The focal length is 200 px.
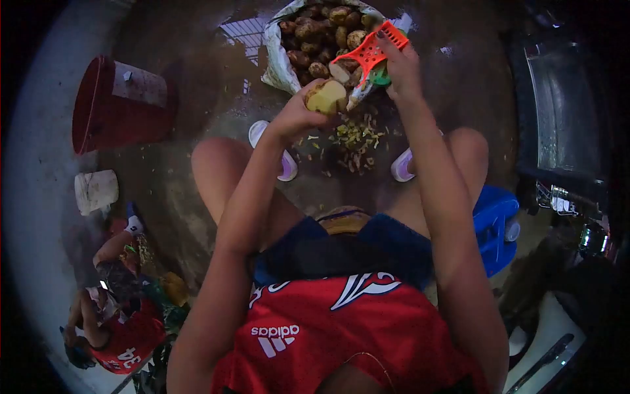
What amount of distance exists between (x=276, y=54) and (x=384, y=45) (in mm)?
374

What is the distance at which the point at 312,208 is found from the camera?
32.56 inches

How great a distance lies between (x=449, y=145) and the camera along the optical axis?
0.28 m

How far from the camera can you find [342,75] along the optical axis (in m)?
0.26

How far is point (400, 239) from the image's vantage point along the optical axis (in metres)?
0.34

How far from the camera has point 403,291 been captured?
22.1cm

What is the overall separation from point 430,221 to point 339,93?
0.774 ft

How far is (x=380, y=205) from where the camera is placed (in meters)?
0.76

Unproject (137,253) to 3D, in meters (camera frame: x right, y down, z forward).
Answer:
(-1.289, 0.421, 1.019)

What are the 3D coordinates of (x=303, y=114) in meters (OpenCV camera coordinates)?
(-0.014, -0.116, 0.274)

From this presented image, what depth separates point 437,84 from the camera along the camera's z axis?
647 millimetres

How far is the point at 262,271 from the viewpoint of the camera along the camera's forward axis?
31.2 centimetres

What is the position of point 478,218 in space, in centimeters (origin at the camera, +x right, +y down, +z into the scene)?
(47.0, 6.5, 43.6)

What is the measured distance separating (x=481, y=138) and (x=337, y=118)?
0.55m

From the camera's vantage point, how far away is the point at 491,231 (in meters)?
0.42
